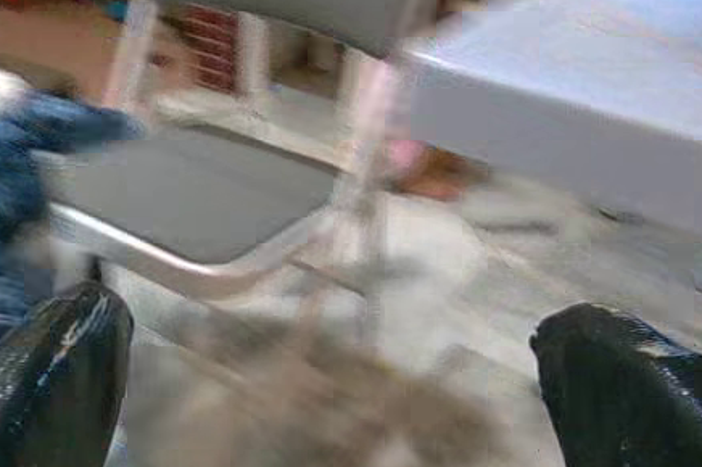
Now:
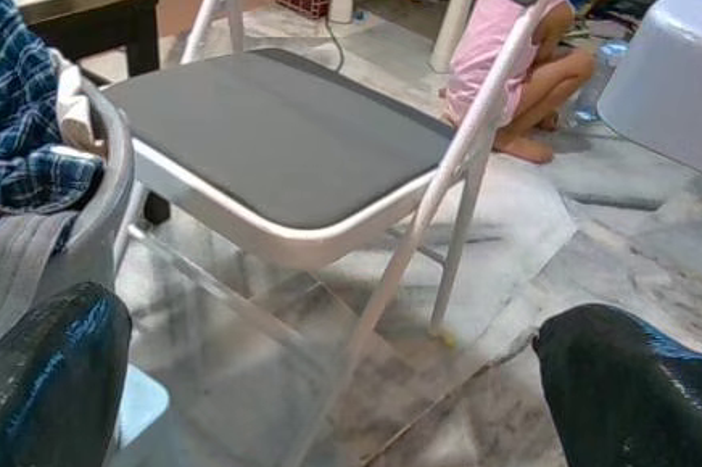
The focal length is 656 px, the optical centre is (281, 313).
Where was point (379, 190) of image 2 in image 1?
[289, 228]
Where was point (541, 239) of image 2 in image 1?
[456, 266]
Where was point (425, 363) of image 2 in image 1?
[362, 389]
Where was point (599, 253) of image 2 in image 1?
[510, 274]
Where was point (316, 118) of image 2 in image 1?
[230, 174]
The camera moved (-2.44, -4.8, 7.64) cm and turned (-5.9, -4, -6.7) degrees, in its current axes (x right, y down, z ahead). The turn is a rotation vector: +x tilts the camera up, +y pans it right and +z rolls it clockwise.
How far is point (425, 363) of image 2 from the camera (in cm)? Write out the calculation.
Match in image 1: (362, 389)
Lens distortion: small
Without the rotation = (362, 389) rotated by (5.9, 4, 6.7) degrees = (403, 333)
Shift in y = 333 − 363 = -30 px
Pixels from centre = 333 − 313 = 20 px
Depth = (focal length × move down − pixels from centre × move ahead) / shift = (656 × (-4.8) − 20 × 7.64) / (-30) = (-3148.8 − 152.8) / (-30) = -3301.6 / (-30) = 110.1 cm
